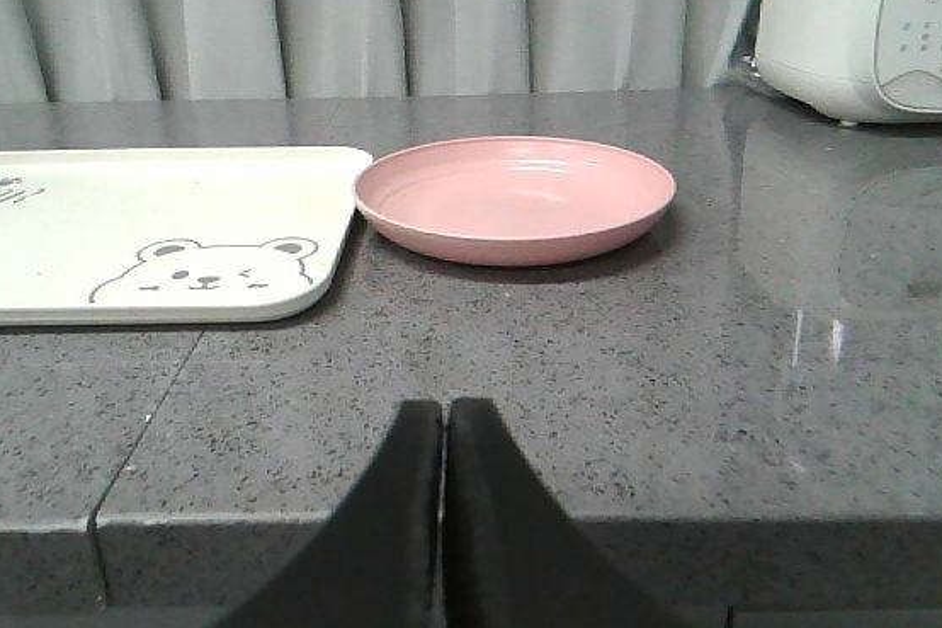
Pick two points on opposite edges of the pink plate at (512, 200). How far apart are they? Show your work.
Real span ≈ 18.8 cm
Edge pixels: (356, 200), (670, 200)
Apparent span = 670 − 356 = 314 px
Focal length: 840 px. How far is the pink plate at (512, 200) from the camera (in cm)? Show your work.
Distance = focal length × real span / apparent span = 840 × 18.8 / 314 = 50.3 cm
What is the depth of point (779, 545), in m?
0.285
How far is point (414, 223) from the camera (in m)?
0.517
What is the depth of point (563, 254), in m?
0.443
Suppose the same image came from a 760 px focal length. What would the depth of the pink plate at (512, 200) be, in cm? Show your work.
Distance = focal length × real span / apparent span = 760 × 18.8 / 314 = 45.5 cm
